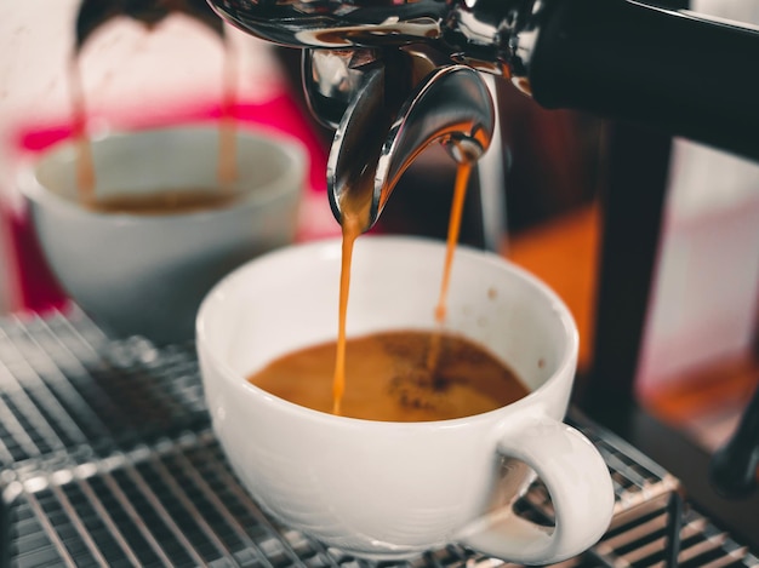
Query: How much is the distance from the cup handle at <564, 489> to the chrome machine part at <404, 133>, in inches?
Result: 3.4 inches
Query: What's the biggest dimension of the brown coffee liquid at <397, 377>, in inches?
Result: 3.0 inches
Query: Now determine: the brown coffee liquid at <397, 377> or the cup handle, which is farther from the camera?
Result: the brown coffee liquid
